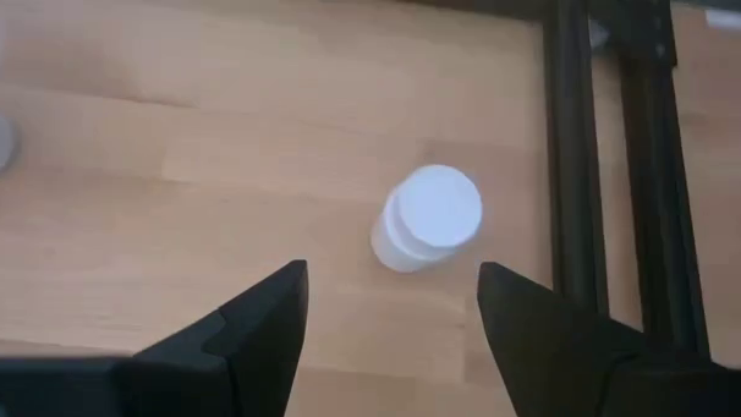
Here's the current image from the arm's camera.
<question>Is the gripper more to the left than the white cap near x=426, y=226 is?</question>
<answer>Yes.</answer>
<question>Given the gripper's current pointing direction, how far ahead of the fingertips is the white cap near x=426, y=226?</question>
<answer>5.5 centimeters.</answer>
